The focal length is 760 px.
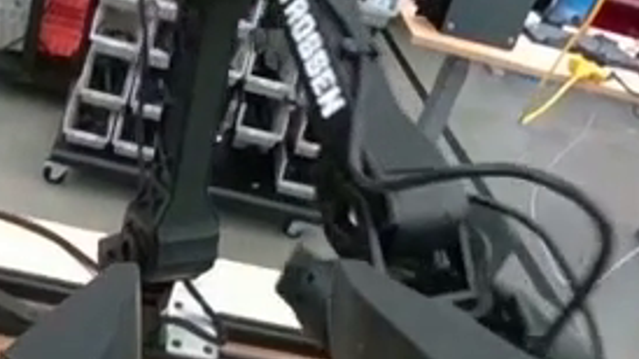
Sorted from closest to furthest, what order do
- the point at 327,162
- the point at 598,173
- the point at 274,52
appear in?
1. the point at 327,162
2. the point at 274,52
3. the point at 598,173

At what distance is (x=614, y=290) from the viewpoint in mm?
3025

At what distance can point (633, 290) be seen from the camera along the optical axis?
3.069m

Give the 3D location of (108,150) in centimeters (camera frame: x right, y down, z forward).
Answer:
(-65.6, -9.0, 228.1)

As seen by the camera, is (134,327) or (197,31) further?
(197,31)

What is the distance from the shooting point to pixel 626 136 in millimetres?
4488

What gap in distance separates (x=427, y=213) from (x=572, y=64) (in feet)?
6.827

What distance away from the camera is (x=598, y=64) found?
2.455 metres

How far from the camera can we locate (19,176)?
2203mm

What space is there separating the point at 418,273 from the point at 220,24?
0.240 meters

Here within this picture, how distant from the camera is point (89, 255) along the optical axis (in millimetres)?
783

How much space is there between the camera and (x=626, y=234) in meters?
3.425

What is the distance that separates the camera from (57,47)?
8.480 ft

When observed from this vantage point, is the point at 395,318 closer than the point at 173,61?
Yes

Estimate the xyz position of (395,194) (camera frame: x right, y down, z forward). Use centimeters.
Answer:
(3.8, 0.8, 42.2)

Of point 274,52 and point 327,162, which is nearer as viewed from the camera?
point 327,162

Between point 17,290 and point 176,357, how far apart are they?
0.164m

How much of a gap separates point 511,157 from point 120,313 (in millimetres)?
3788

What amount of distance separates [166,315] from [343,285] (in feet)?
2.041

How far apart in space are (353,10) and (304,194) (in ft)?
6.652

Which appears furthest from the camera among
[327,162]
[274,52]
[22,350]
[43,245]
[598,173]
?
[598,173]

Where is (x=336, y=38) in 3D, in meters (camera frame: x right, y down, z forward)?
(0.008, -0.085, 0.469)

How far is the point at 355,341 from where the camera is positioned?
9.7 cm
